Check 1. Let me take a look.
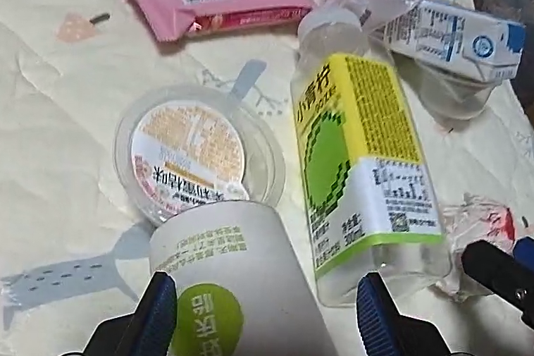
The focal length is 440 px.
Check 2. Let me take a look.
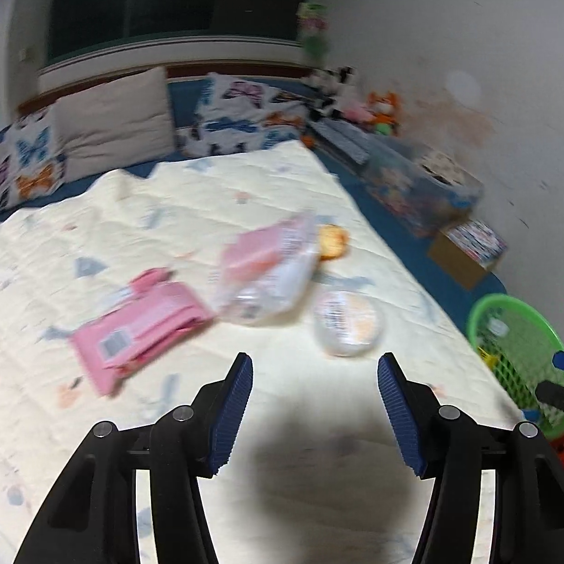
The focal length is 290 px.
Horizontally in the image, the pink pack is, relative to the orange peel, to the left.
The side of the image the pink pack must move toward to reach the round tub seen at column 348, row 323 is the right.
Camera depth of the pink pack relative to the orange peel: closer.
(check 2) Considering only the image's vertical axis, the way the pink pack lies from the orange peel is down.
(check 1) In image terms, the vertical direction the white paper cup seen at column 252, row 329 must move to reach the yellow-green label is up.
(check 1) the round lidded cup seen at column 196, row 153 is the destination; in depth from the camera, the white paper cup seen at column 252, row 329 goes farther
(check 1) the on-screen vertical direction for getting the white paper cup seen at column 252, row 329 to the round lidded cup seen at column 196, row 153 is up
